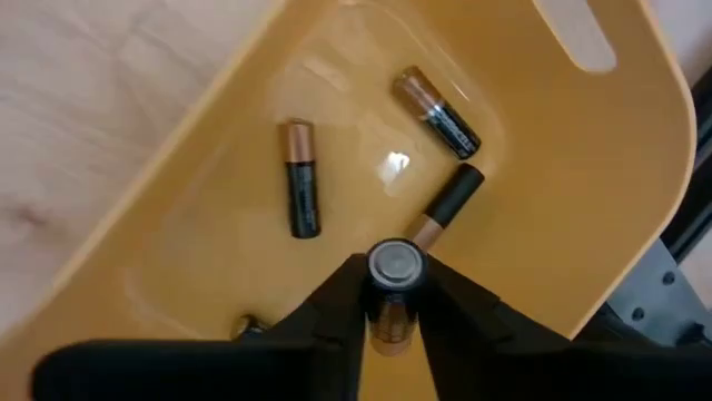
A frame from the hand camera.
**Question:** Moving the yellow tray @ x=579, y=189 so it sits at the battery: farther from the camera, or closer to the camera?
A) closer B) farther
**Answer:** A

**Question:** Direction check: does moving the battery to the yellow tray @ x=579, y=189 mean going left or right in the image?
A) left B) right
**Answer:** B

**Question:** Down or up — which way should the gripper shift in the frame to retreat from the yellow tray @ x=579, y=189?
A) down B) up
**Answer:** A

**Question:** To drag the battery across to the yellow tray @ x=579, y=189, does it go up or down in the image?
A) up B) down
**Answer:** A

